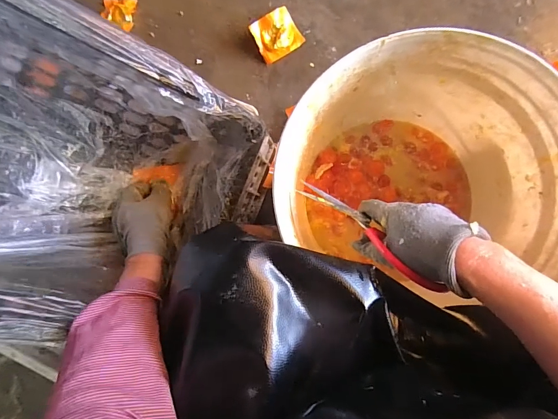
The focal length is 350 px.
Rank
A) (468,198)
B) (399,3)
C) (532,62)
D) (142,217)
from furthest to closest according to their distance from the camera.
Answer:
(399,3), (468,198), (142,217), (532,62)

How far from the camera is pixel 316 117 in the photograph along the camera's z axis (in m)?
0.419

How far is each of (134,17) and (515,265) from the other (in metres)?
0.878

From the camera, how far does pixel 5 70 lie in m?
0.441

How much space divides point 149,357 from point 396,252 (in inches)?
9.70

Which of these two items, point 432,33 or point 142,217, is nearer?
point 432,33

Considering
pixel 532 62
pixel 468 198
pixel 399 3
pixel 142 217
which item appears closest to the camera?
pixel 532 62

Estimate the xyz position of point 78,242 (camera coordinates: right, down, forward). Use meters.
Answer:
(-0.280, 0.046, 0.491)

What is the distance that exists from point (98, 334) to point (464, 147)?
537mm

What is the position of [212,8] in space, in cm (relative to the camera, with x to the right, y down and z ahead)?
(-14.6, -43.9, 75.7)

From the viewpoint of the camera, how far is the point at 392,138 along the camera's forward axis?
0.576m

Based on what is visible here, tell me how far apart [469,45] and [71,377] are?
0.470m

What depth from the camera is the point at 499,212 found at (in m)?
0.477

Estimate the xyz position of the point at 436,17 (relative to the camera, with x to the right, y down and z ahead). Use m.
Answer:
(0.321, -0.391, 0.696)

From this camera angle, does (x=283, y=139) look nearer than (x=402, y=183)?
Yes

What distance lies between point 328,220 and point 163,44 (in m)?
0.551

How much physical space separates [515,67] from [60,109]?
1.825 ft

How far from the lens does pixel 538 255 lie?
362 mm

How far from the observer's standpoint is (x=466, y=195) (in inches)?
22.10

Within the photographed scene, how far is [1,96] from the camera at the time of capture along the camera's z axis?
0.453m

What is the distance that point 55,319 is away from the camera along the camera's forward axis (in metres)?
0.376

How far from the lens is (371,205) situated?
1.242ft

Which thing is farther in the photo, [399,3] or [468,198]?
[399,3]
